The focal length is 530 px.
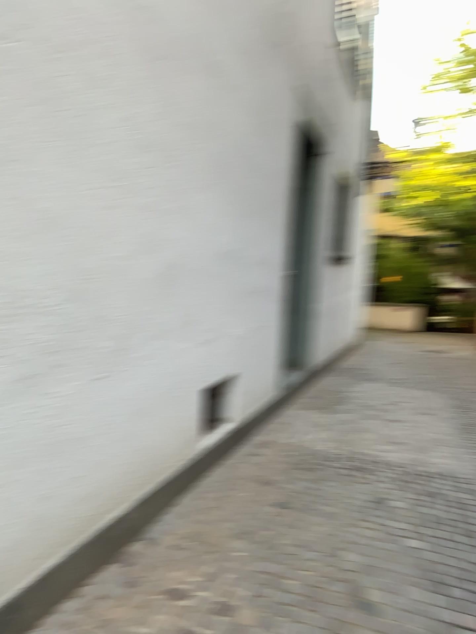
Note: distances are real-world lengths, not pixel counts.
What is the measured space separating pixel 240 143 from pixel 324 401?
278 cm

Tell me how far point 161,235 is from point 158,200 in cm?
14

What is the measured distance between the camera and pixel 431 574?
246 cm

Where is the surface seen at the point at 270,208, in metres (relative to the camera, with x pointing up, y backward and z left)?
(0.66, -3.41, -0.21)

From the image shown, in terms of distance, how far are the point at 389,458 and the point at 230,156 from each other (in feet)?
8.43

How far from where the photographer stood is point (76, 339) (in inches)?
80.6

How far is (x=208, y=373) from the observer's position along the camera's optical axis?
2.72m

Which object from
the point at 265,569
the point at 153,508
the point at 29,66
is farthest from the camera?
the point at 153,508

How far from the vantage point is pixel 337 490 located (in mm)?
3340

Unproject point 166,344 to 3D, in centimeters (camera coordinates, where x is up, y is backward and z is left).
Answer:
(-15, -231, 31)

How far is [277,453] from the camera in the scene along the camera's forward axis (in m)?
3.89

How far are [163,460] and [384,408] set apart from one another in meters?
2.93

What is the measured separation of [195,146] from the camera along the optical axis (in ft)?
7.88

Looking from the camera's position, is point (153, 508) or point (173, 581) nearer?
point (173, 581)

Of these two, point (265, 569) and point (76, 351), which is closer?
point (76, 351)

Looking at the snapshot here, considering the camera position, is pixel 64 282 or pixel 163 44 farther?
pixel 163 44

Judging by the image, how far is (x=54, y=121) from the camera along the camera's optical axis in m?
1.92

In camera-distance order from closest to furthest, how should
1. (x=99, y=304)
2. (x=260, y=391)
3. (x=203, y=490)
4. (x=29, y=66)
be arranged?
(x=29, y=66), (x=99, y=304), (x=203, y=490), (x=260, y=391)

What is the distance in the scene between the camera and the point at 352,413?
4656mm

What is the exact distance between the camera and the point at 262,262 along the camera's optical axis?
3359 mm

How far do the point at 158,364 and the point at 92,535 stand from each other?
2.39ft

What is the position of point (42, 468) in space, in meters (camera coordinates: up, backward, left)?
(-0.60, -2.01, 0.74)

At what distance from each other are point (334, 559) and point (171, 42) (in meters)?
2.43
